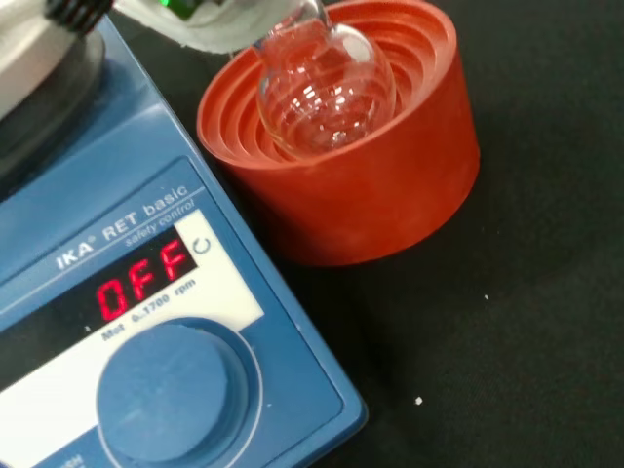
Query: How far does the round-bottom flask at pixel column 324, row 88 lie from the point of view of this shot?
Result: 7.9 inches.
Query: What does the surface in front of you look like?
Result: It is a plain black surface with a few tiny white specks on it.
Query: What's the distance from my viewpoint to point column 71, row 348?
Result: 6.2 inches.
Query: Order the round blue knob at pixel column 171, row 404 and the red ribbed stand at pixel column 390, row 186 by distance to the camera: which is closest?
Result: The round blue knob.
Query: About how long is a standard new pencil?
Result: About 19 centimetres
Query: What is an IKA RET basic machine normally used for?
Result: It is used for stirring and heating liquids in a laboratory.
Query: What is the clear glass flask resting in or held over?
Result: A red ring-stepped holder
